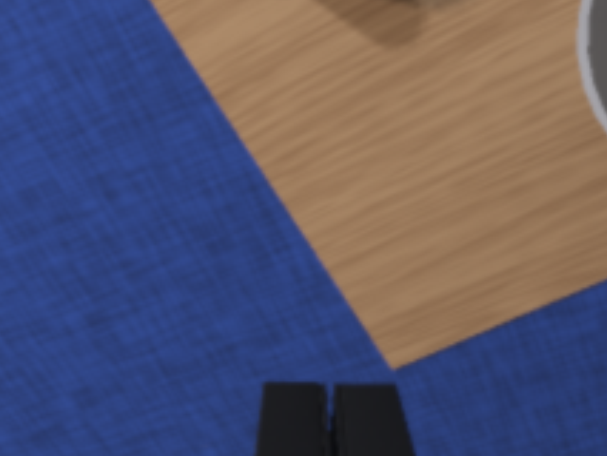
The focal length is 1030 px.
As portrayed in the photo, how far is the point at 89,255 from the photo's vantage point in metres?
0.39

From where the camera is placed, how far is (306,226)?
38.5 centimetres

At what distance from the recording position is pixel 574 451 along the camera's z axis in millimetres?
446

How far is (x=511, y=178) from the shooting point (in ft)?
1.23

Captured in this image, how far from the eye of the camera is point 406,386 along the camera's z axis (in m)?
0.43

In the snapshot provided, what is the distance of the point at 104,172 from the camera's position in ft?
1.23
